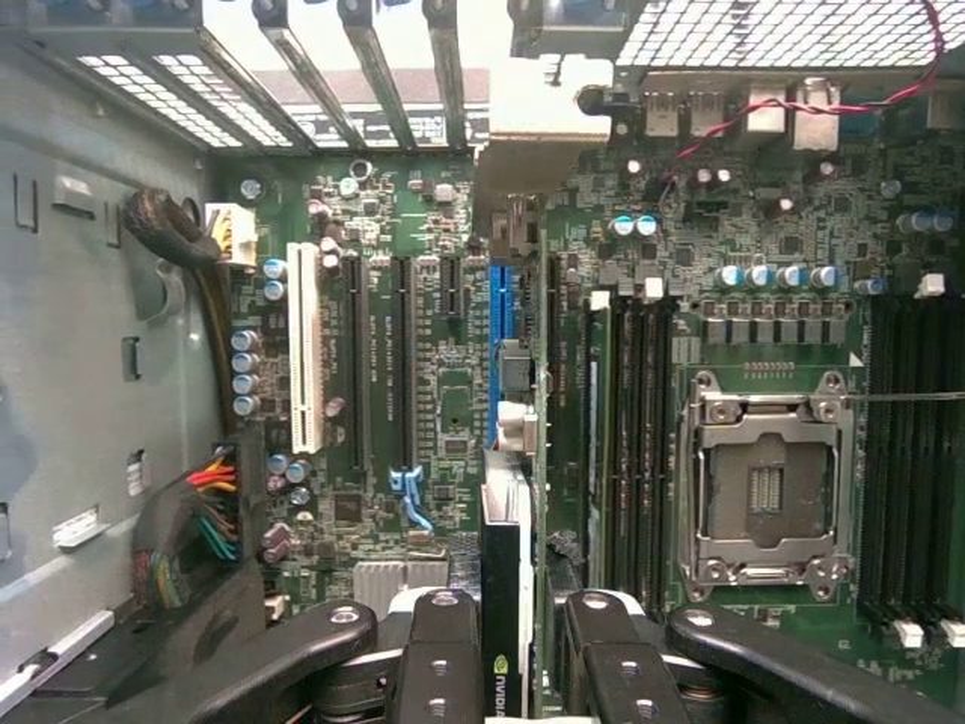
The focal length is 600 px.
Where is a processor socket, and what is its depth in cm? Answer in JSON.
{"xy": [765, 489], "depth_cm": 25.7}
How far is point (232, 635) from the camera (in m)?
0.211
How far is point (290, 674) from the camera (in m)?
0.086
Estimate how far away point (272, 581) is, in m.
0.256
